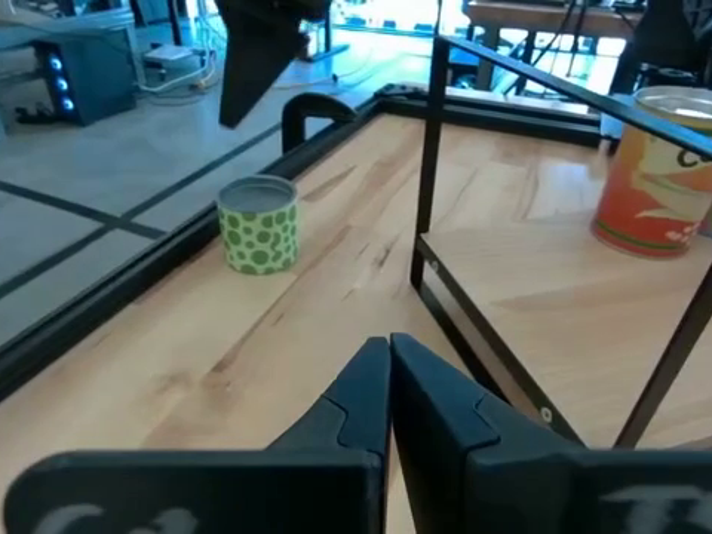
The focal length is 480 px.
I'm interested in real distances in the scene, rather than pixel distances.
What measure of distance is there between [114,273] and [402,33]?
13.982 ft

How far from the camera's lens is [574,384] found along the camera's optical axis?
24.4 cm

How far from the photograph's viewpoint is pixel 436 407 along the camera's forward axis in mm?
71

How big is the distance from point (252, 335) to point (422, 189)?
15.5 centimetres

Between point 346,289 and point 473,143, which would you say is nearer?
point 346,289

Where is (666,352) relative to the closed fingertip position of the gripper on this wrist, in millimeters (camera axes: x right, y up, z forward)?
(98, -9, 55)

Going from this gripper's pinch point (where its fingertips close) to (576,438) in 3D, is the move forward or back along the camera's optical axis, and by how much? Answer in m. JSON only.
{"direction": "forward", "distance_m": 0.111}

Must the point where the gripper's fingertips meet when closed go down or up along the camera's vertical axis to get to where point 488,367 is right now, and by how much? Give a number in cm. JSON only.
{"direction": "down", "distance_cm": 4.3}

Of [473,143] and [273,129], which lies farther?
[273,129]

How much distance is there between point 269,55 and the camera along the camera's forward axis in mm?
286

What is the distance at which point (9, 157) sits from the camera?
249.4cm

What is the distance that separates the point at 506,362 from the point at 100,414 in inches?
9.17

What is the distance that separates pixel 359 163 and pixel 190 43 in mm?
3948

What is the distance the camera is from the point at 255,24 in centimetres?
27.7

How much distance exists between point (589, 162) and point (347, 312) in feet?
1.325

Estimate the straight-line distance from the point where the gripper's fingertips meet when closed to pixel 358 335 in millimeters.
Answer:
223

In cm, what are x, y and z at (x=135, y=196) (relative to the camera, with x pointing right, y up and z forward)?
(-101.5, 32.4, 217.7)

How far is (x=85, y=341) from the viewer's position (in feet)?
1.047

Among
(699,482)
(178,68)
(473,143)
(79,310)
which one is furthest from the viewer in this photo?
(178,68)

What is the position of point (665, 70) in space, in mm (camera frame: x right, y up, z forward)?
(362, 230, 572)

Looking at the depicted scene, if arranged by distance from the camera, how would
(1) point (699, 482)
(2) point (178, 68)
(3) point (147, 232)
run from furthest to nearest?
1. (2) point (178, 68)
2. (3) point (147, 232)
3. (1) point (699, 482)

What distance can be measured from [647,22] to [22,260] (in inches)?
78.88

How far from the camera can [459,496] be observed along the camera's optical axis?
0.062 m

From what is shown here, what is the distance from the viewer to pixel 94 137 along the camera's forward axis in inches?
108.46

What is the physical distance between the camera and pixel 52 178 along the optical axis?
2312mm

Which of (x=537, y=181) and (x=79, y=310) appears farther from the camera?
(x=537, y=181)

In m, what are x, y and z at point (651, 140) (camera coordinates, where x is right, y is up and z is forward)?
(0.183, 0.079, 0.302)
